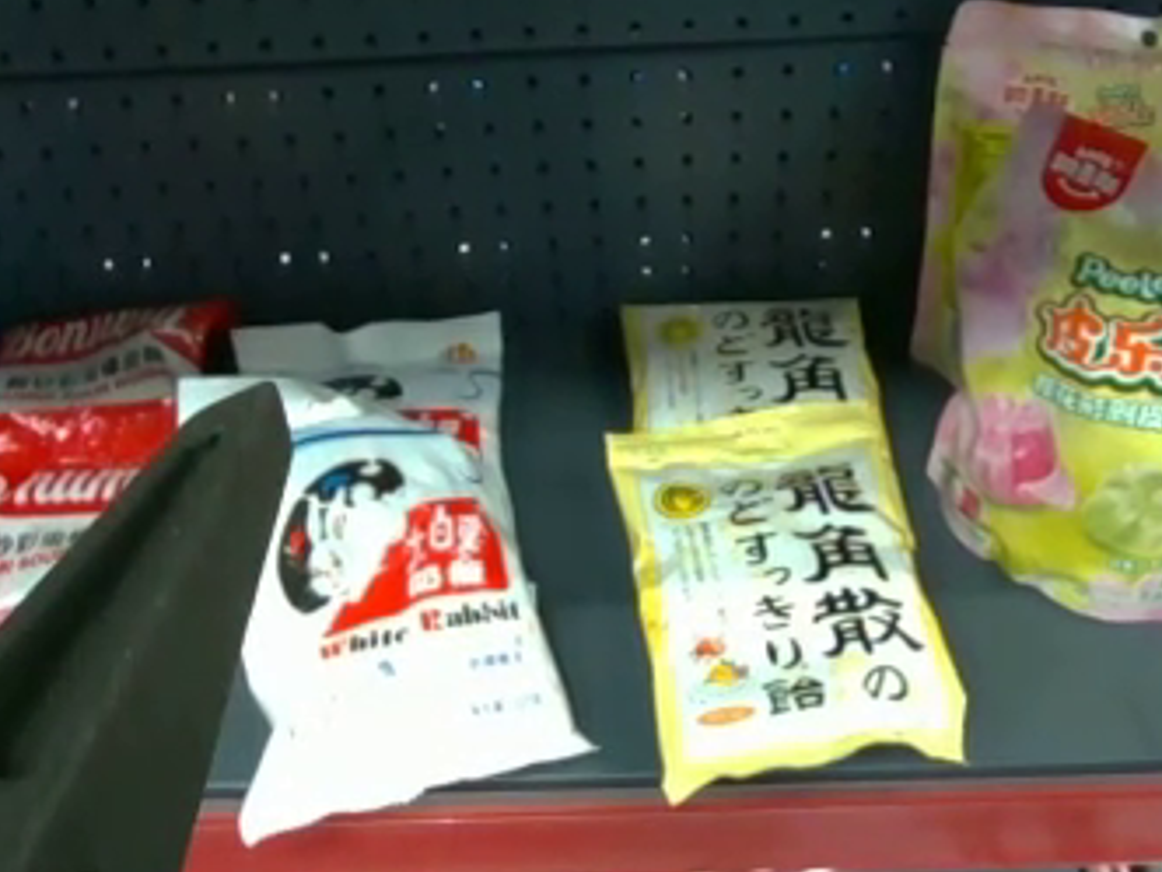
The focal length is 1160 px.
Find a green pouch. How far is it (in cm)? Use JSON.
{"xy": [1128, 358], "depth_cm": 39.0}
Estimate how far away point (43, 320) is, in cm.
54.2
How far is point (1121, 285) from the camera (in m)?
0.381
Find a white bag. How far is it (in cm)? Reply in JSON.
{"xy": [393, 590], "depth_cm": 40.7}
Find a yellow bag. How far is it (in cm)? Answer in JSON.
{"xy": [799, 590], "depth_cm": 43.4}
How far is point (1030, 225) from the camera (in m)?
0.404
